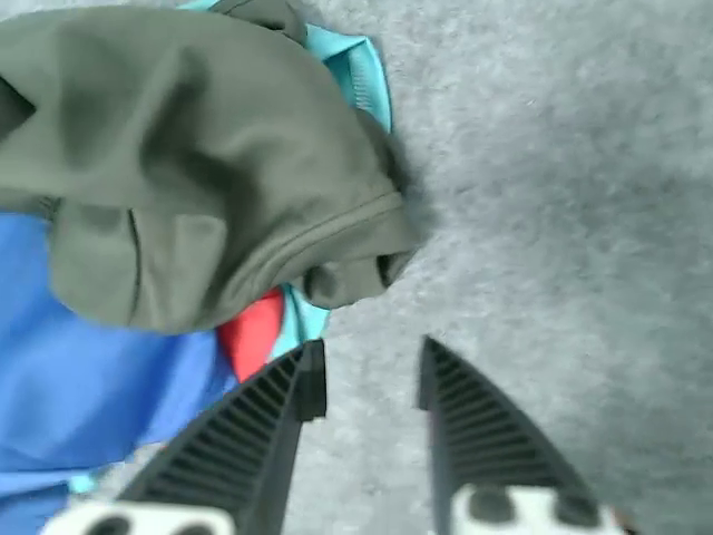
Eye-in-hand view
distance from the spot at pixel <497, 54> to the olive shirt located at <202, 167>: 13.6 cm
the olive shirt located at <202, 167> depth: 15.9 cm
measured depth of the spot at pixel <129, 294>: 15.7 cm
larger camera distance the spot at pixel <137, 172> or the spot at pixel <334, 431>: The spot at pixel <334, 431>
nearest pick (the spot at pixel <497, 54>, the spot at pixel <184, 305>): The spot at pixel <184, 305>
distance camera to the spot at pixel <89, 220>: 15.0 cm
